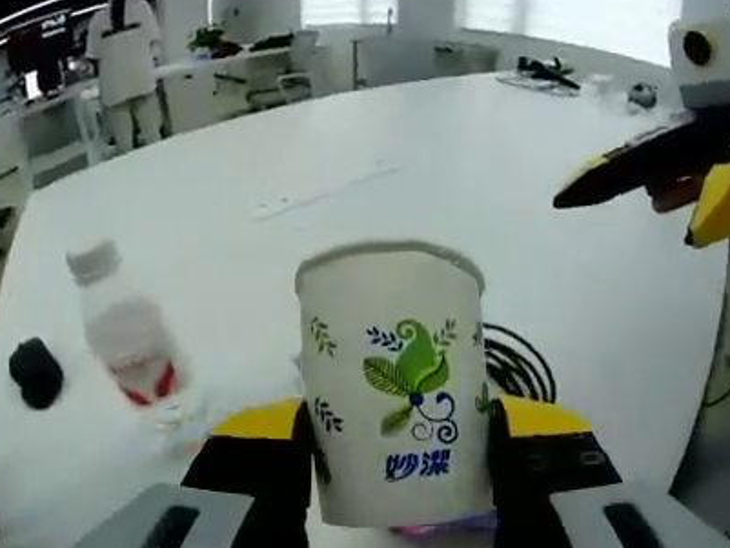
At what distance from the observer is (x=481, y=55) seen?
2.327 meters

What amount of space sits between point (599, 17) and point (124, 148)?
3448mm

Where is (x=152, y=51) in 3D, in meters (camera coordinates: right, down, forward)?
(-1.558, -1.497, 2.089)

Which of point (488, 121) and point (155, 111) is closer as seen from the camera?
point (488, 121)

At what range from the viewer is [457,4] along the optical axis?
2.497 meters

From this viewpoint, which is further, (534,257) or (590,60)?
(590,60)

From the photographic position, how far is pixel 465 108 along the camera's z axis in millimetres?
1036

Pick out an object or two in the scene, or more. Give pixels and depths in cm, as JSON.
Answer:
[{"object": "paper cup", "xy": [390, 381], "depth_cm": 9.9}]

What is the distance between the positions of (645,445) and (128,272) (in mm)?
603

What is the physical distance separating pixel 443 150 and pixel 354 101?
502 millimetres

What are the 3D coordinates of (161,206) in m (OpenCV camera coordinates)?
(-0.357, -0.107, 0.597)

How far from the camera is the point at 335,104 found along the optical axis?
1080 millimetres

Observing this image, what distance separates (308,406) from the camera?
4.38 inches

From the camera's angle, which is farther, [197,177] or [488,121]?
[488,121]

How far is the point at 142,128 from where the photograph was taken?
93.37 inches

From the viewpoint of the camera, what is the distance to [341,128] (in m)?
0.880

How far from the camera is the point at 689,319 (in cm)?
32.8

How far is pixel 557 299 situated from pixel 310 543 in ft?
1.107
